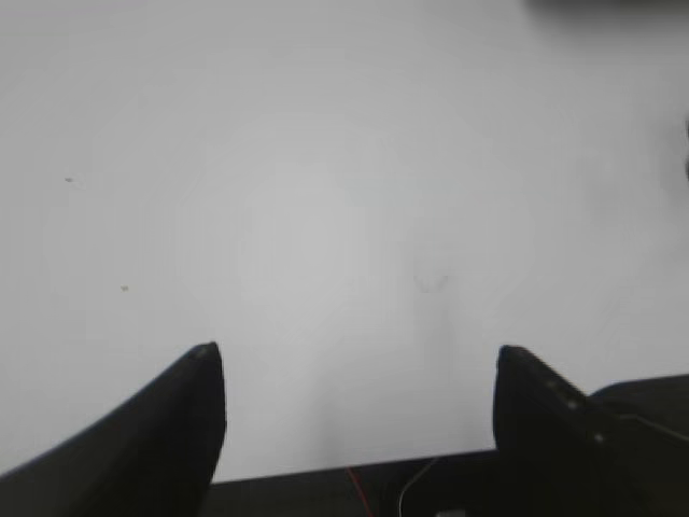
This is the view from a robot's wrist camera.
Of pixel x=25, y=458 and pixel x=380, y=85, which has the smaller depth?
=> Pixel x=25, y=458.
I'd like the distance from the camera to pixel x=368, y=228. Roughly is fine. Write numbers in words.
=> Thirty-three centimetres.
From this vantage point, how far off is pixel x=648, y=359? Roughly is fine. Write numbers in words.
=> Thirty centimetres.
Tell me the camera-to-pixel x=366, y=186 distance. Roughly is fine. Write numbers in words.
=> Thirty-three centimetres.
